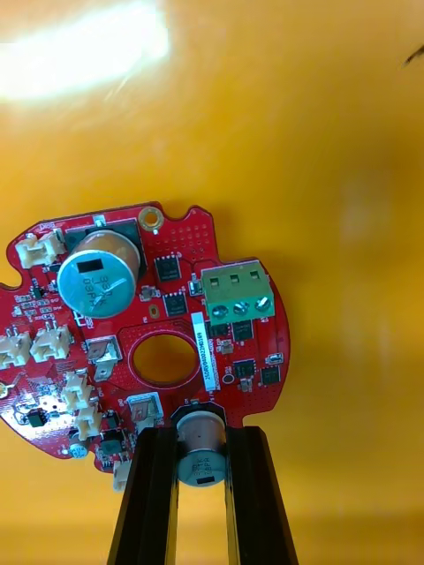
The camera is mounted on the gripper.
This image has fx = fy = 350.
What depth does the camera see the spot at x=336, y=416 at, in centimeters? 13.1 centimeters
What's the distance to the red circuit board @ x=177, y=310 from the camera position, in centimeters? 9.8 centimeters
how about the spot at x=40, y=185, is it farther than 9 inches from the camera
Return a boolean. false
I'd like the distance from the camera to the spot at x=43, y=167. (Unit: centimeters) 9.6 centimeters
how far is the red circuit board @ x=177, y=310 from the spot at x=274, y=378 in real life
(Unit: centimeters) 3.9 centimeters
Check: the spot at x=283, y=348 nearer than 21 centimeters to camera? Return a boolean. true
